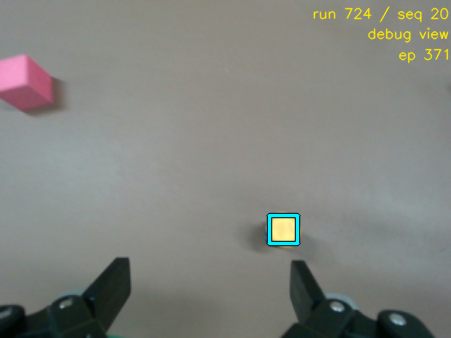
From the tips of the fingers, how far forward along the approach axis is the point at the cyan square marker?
~5.1 inches
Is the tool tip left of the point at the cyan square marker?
yes
